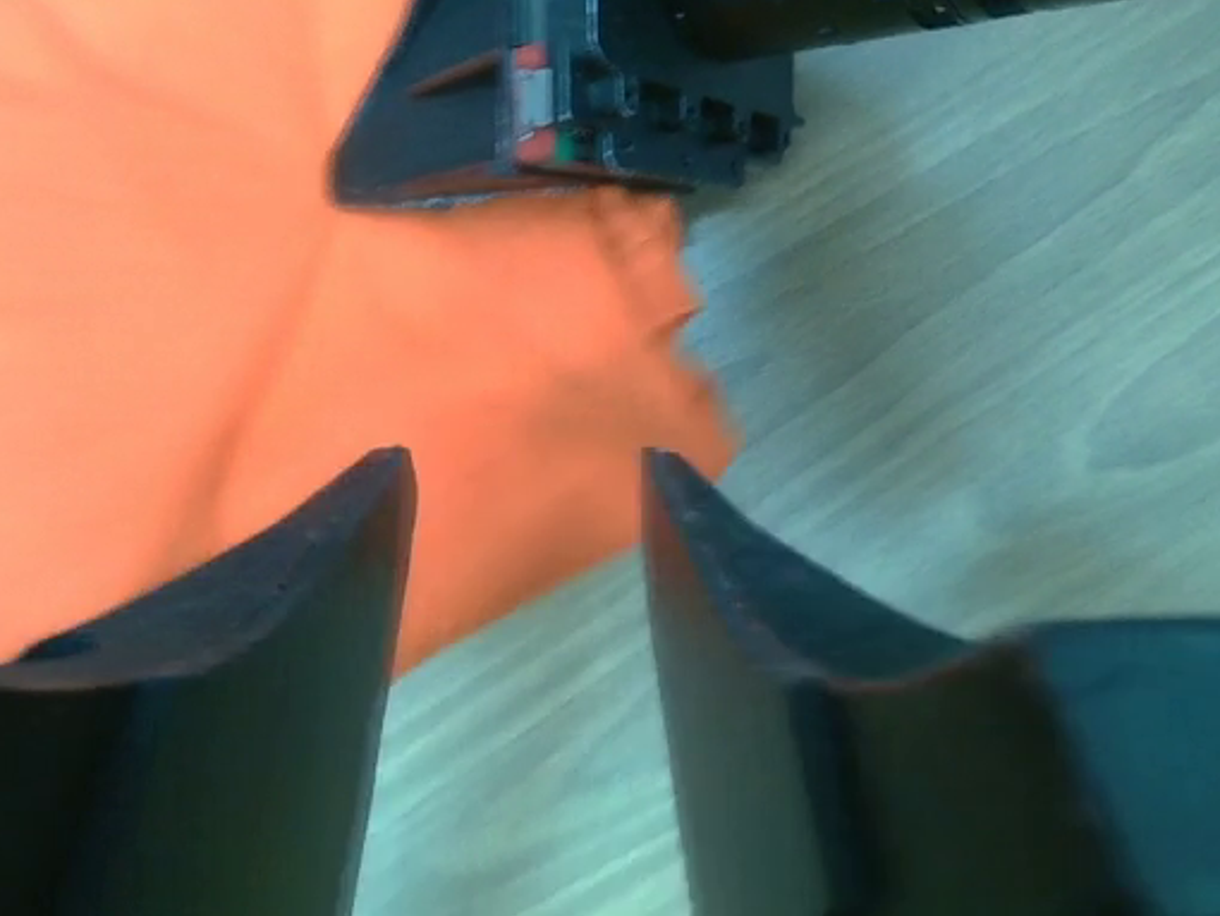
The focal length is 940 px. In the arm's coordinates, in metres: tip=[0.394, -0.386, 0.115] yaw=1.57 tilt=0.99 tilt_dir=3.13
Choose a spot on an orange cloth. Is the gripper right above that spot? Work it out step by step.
Orange cloth: pixel (94, 333)
Going straight down, the gripper lands at: (533, 463)
Offset right in the image ≈ -0.102 m
Offset up in the image ≈ 0.031 m
Image right, in the arm's axes = (cos(yaw), sin(yaw)) = (cos(1.57), sin(1.57)) = (0.001, 1.000)
Image up, in the arm's axes = (-sin(yaw), cos(yaw)) = (-1.000, 0.001)
Move = offset right · image right + offset up · image up = -0.102 · (0.001, 1.000) + 0.031 · (-1.000, 0.001) = (-0.031, -0.102) m
New position = tip + move = (0.394, -0.386) + (-0.031, -0.102) = (0.363, -0.488) m
Length of the move = √((-0.031)² + (-0.102)²) = 0.107 m
Lined up (within 0.02 m)? 0.107 ≥ 0.02, so no
